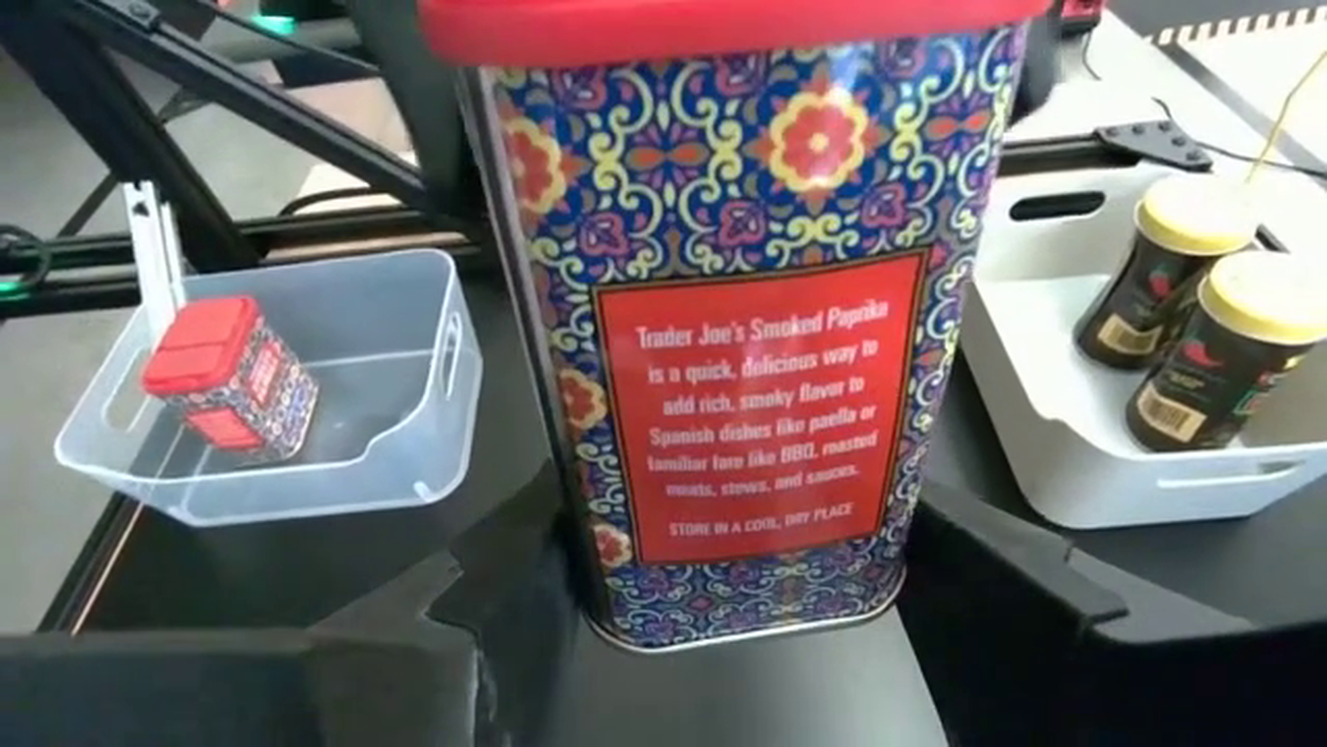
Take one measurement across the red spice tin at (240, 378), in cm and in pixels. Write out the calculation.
Actual span ≈ 6.9 cm
Opposite edges: (199, 431), (275, 335)
Span in the image = √((275 - 199)² + (431 - 335)²) = 122 px
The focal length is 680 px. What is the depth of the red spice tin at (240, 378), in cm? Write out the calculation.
Distance = focal length · actual span / span in the image = 680 · 6.9 / 122 = 38.5 cm
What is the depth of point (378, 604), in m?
0.062
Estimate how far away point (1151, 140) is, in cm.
52.0
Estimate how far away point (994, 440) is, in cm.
39.6
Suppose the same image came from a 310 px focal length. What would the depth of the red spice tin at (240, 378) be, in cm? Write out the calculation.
Distance = focal length · actual span / span in the image = 310 · 6.9 / 122 = 17.5 cm
